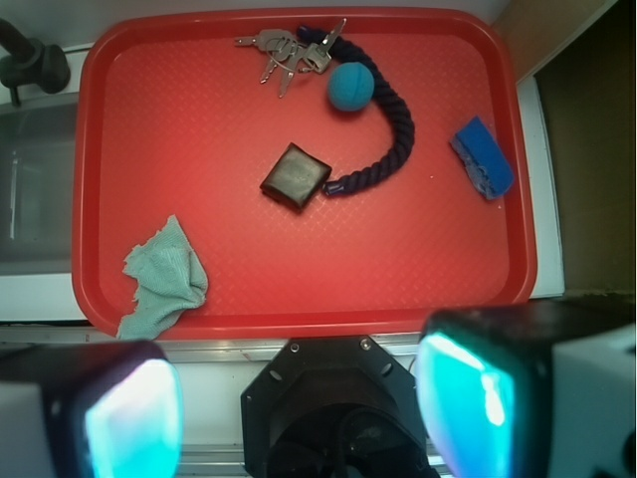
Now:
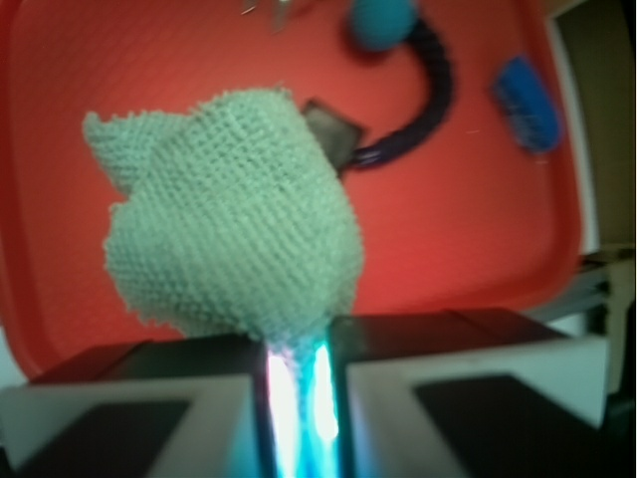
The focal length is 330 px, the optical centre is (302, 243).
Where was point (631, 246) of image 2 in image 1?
[596, 292]
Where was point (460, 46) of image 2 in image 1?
[426, 109]
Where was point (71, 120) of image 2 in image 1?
[138, 145]
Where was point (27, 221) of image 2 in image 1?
[99, 206]
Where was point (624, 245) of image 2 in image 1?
[590, 291]
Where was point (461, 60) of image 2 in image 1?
[425, 120]
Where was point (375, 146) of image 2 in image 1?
[341, 181]
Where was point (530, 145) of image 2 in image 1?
[483, 191]
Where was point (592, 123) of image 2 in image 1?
[560, 176]
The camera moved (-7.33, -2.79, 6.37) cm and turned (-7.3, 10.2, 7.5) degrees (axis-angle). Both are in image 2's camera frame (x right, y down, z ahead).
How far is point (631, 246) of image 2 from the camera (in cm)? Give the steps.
In image 1: (596, 292)
Lens distortion: too large to triangulate
Depth ≈ 25.4 cm
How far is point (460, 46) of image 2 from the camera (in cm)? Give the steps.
In image 1: (426, 109)
Lens distortion: too large to triangulate
Depth ≈ 22.9 cm
